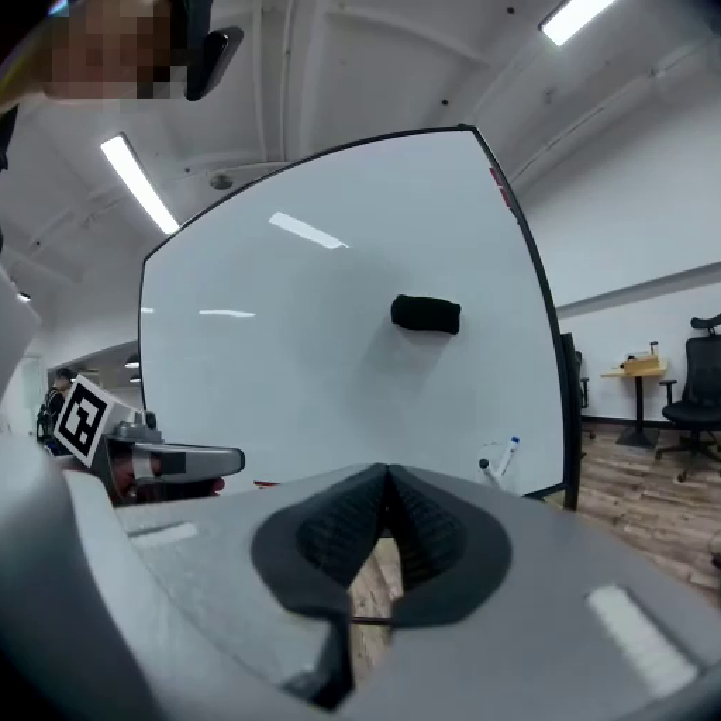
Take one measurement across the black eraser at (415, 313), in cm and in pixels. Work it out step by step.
Physical size ~ 11.9 cm
Opposite edges: (390, 311), (460, 318)
Size in the image = sqrt((460 - 390)**2 + (318 - 311)**2) = 70 px
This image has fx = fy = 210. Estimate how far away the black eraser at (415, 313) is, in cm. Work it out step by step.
Distance = focal length * physical size / size in the image = 210 * 11.9 / 70 = 35.7 cm
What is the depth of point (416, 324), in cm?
35.2
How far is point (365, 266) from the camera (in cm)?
39.6
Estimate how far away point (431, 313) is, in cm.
34.4
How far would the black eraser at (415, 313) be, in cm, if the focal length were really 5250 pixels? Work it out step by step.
Distance = focal length * physical size / size in the image = 5250 * 11.9 / 70 = 892.5 cm
